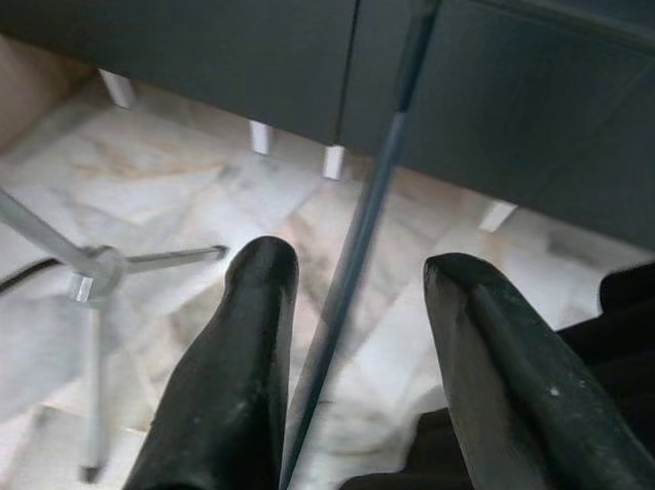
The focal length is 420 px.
> Let me know the depth of point [483, 353].
2.8 in or so.
> Estimate how far from the lens point [342, 434] is.
It's roughly 28.9 in from the lens.
> How far off is point [133, 161] from whoever took this picture?
Approximately 39.0 in.
